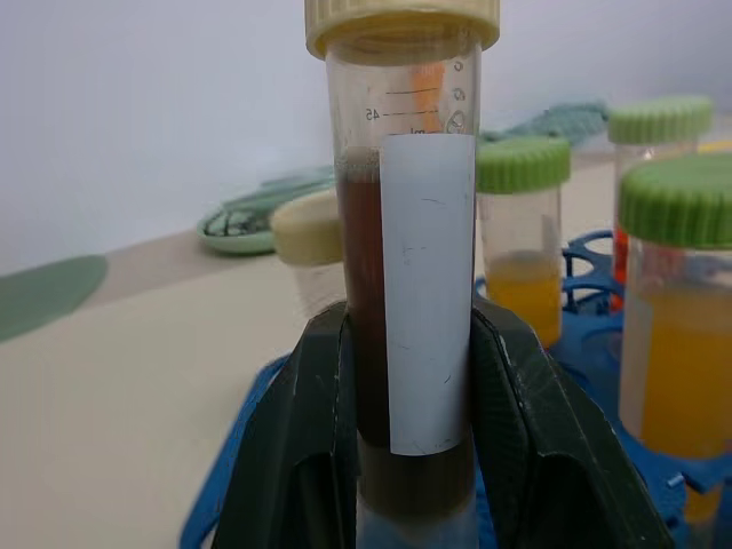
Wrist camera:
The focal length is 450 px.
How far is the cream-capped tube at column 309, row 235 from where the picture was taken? Roughly 11.7 centimetres from the viewpoint.
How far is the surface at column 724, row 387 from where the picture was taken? Roughly 10.4 centimetres from the viewpoint.
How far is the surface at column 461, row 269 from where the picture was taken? Roughly 7.6 centimetres from the viewpoint.
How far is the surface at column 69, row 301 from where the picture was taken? Roughly 44.3 centimetres from the viewpoint.
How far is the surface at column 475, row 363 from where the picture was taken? Roughly 8.0 centimetres from the viewpoint.
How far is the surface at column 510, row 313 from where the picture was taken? Roughly 8.1 centimetres from the viewpoint.
